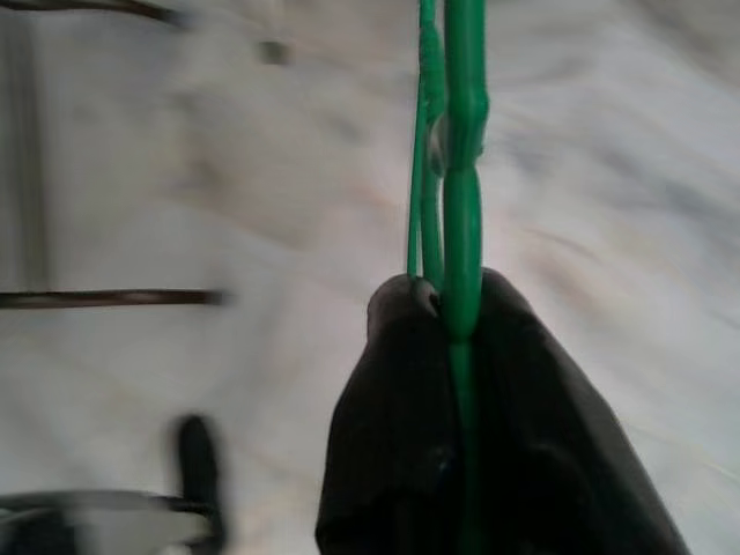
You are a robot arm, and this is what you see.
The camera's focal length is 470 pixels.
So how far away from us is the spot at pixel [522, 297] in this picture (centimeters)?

7.2

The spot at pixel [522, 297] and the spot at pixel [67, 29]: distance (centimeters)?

101.6

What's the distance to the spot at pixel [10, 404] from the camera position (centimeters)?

75.6

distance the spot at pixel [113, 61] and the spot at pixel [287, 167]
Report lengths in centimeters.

36.4

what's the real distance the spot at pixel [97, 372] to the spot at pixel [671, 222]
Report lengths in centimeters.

92.0

